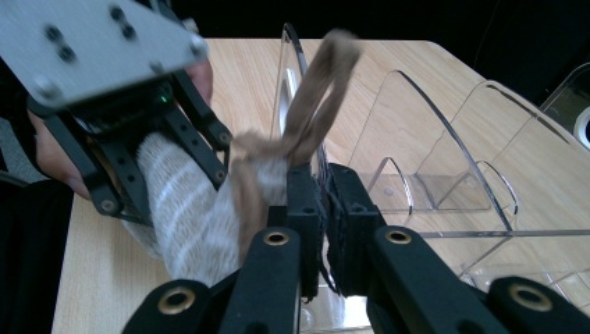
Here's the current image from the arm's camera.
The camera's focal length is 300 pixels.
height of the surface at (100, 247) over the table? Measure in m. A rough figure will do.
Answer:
0.00 meters
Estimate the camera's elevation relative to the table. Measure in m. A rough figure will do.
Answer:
0.21 meters
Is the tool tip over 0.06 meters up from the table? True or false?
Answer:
true
